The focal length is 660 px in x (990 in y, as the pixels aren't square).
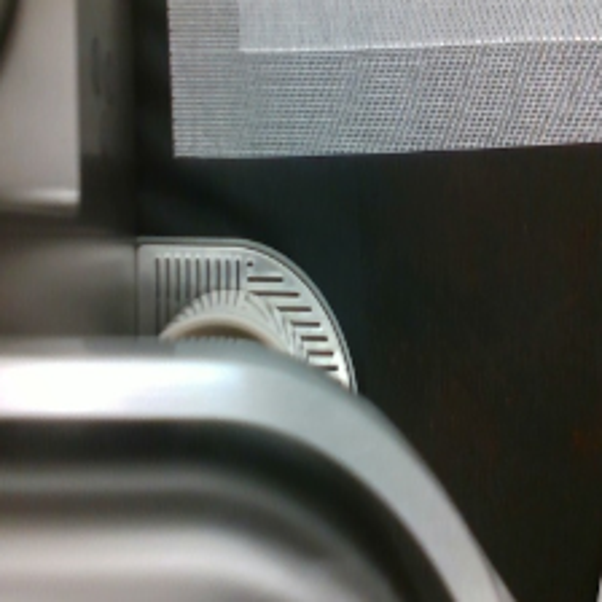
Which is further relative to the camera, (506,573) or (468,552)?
(506,573)

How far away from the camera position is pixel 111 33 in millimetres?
324

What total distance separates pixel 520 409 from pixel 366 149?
0.145 m

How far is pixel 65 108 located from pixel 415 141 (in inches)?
8.53

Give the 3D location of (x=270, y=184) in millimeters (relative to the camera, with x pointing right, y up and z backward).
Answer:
(-25, 47, -398)

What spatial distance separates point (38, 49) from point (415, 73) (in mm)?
225

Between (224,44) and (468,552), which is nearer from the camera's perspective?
(468,552)

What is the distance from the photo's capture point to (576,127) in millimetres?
411

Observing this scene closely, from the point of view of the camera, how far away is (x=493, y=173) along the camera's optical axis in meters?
0.409

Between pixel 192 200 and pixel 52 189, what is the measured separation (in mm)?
140

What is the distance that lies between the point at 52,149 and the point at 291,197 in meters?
0.167

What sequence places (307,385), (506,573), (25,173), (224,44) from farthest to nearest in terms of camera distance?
1. (506,573)
2. (224,44)
3. (25,173)
4. (307,385)

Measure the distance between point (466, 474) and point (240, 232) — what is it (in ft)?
0.568

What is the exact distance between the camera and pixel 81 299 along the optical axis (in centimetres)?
27.5

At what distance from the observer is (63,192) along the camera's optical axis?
0.259 metres

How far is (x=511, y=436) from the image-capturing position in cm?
41.7

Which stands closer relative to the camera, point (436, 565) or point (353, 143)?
point (436, 565)

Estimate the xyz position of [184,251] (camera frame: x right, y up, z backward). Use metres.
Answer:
(-0.072, 0.019, -0.375)

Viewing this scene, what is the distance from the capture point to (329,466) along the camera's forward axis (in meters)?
0.115

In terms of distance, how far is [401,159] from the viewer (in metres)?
0.405

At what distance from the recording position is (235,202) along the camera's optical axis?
397mm

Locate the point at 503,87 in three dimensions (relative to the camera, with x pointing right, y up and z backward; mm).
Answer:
(118, 88, -407)

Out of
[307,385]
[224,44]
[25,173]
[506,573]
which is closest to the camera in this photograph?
[307,385]
